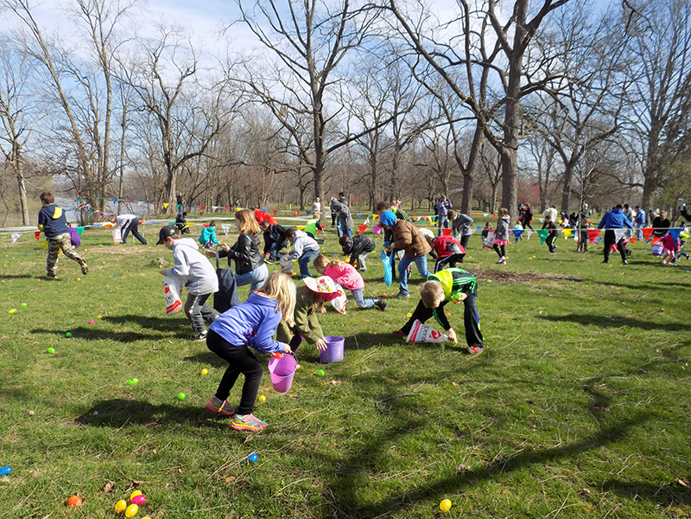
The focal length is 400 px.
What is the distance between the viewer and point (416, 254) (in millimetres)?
7816

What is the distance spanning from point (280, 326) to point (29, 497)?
106 inches

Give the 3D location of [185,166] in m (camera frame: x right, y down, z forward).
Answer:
(-18.24, -10.57, 45.09)

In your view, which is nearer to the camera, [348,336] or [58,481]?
[58,481]

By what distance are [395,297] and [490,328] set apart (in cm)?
234

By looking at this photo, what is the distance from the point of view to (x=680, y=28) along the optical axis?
28.4m

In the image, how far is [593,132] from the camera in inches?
1118

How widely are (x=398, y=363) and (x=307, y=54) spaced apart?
22548mm

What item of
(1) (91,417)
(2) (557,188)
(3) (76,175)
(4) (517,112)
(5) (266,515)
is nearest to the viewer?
(5) (266,515)

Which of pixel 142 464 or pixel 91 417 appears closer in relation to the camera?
pixel 142 464

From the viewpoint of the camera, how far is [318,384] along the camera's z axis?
14.9ft

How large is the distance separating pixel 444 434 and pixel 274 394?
6.00 ft

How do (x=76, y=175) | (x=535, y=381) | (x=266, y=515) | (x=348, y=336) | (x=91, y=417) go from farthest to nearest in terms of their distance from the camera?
1. (x=76, y=175)
2. (x=348, y=336)
3. (x=535, y=381)
4. (x=91, y=417)
5. (x=266, y=515)

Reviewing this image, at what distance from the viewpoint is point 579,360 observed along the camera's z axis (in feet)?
16.6

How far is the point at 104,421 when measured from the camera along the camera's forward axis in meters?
3.77

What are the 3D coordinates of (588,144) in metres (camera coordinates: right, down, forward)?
(13.03, -6.18, 21.23)

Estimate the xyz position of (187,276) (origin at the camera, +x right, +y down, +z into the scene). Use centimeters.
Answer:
(-214, 23, 535)

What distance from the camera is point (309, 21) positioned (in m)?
23.2

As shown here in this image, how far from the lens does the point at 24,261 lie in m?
12.1

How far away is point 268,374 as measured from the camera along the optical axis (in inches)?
188

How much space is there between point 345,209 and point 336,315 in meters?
8.57

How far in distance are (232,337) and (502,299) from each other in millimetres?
6309

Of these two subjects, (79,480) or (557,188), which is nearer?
(79,480)
